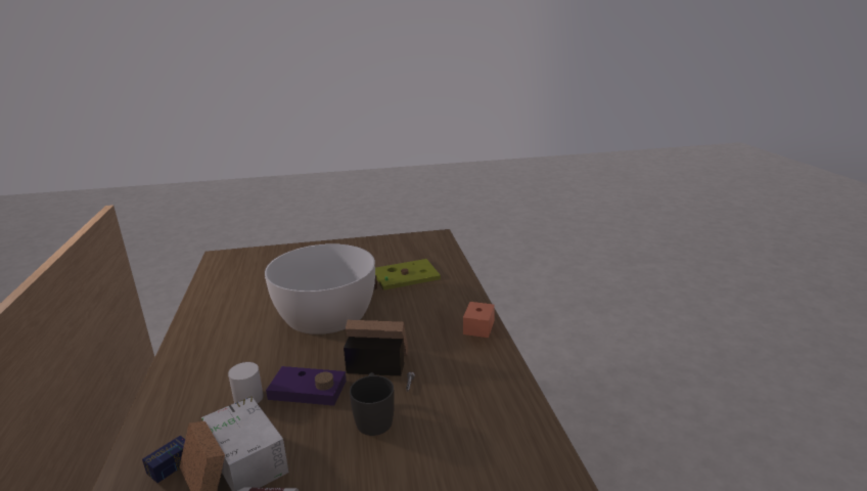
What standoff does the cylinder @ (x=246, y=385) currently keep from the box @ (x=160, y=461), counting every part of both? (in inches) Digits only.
4.4

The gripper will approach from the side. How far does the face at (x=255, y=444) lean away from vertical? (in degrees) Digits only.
90

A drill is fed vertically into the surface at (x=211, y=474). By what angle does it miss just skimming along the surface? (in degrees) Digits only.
0

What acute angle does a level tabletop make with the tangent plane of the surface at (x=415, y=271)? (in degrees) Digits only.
1

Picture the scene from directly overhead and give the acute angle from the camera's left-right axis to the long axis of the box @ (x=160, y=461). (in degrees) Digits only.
53

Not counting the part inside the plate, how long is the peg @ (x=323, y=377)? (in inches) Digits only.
0.6

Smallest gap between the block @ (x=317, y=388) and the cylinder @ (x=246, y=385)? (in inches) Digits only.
0.4

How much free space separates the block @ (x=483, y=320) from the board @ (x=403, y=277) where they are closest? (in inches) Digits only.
7.7

